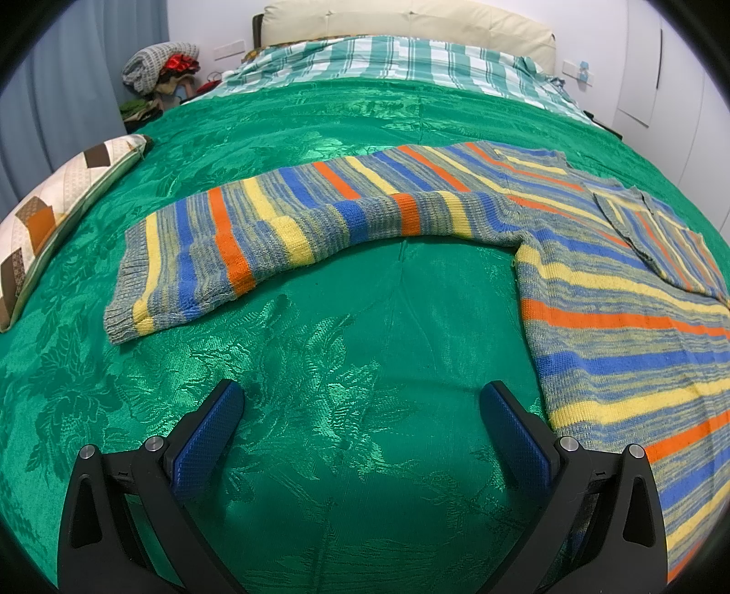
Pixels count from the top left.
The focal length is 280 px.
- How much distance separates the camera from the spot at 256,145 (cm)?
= 24.8
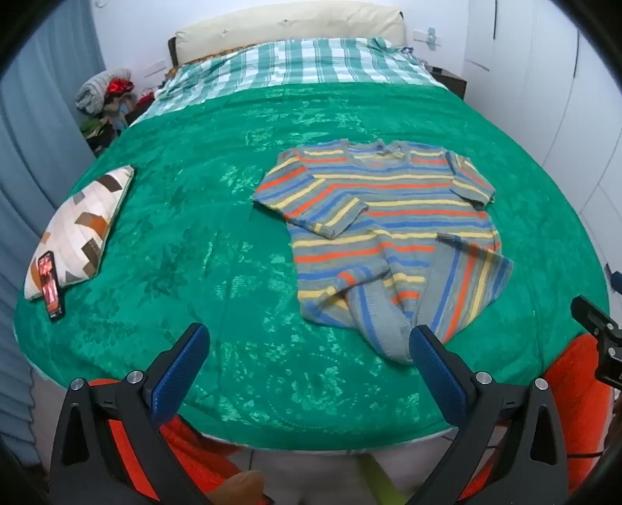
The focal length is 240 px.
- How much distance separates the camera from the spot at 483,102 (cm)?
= 125.9
